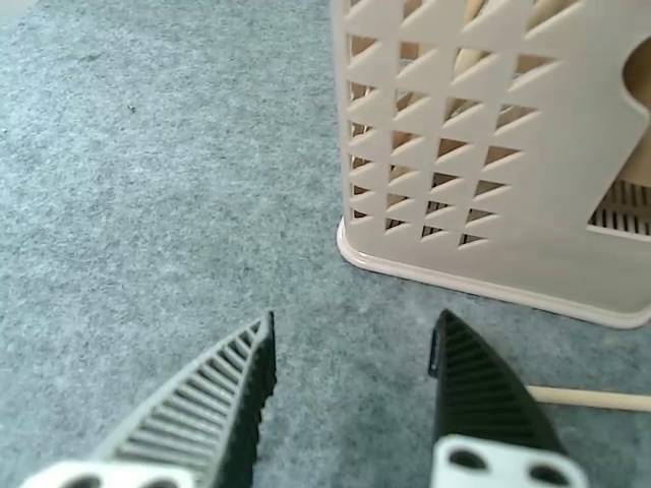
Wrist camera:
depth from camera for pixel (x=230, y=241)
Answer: 0.214 m
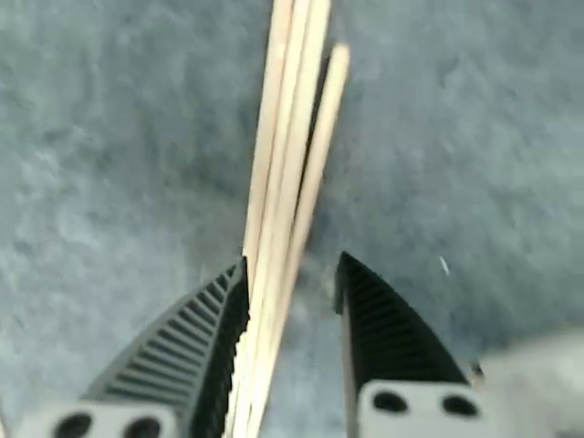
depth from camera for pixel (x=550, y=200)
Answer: 0.137 m
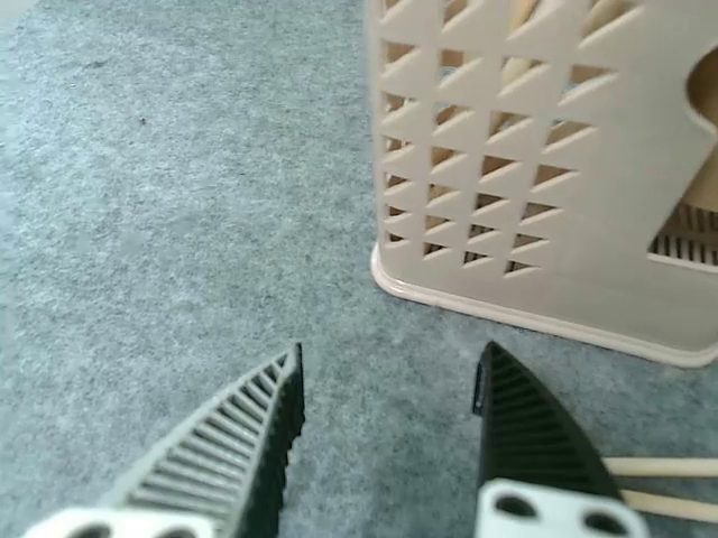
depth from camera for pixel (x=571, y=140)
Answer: 0.127 m
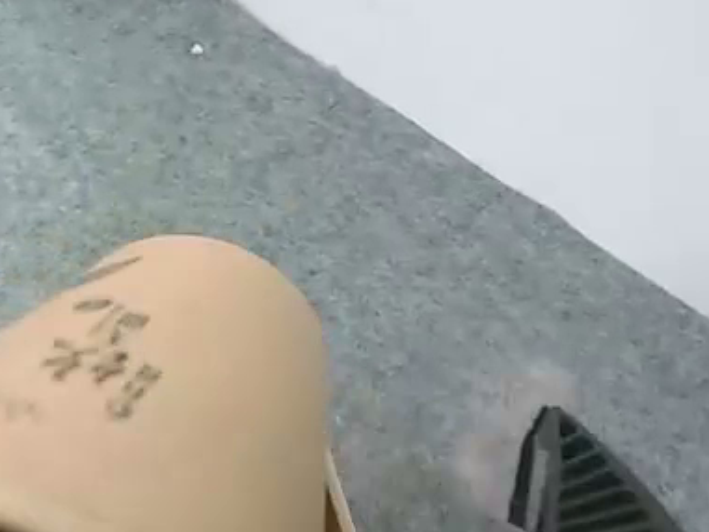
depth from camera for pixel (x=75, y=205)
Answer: 0.408 m
